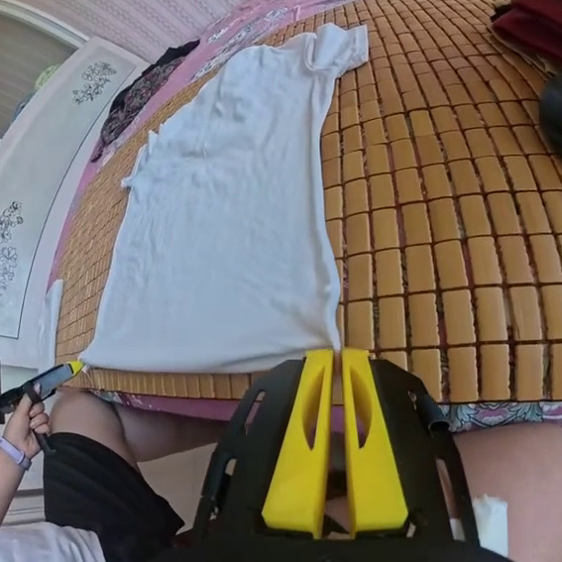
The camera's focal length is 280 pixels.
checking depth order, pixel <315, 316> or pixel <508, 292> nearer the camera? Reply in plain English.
Pixel <508, 292> is the nearer one.
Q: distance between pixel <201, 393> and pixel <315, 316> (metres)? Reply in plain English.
Best guess: 0.181 m.
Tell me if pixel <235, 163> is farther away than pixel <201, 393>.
Yep.
